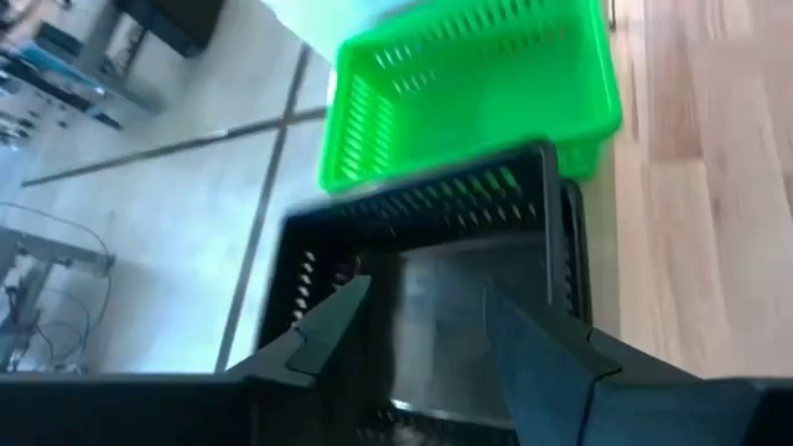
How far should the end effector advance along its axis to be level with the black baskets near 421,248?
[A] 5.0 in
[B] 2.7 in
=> [A] 5.0 in
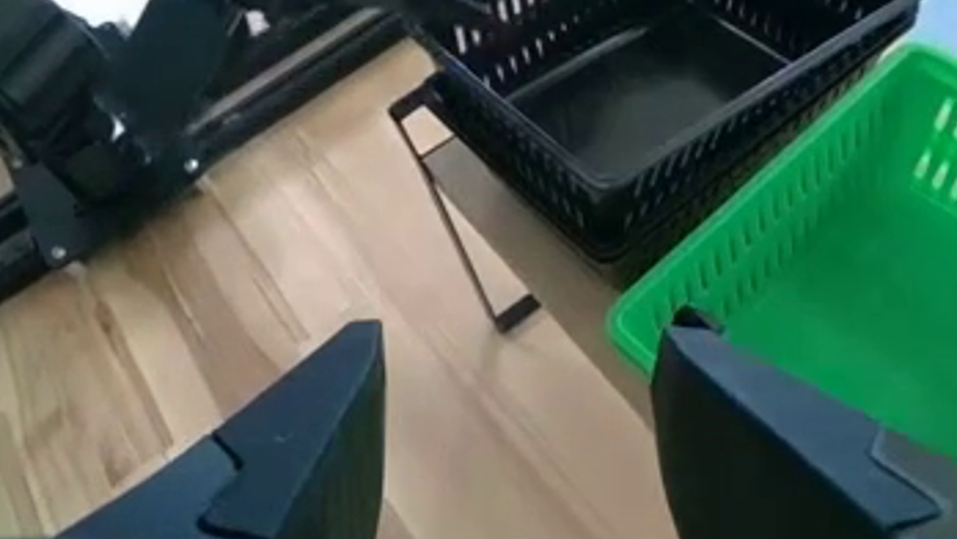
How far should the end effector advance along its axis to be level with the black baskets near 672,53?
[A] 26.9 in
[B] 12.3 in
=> [B] 12.3 in
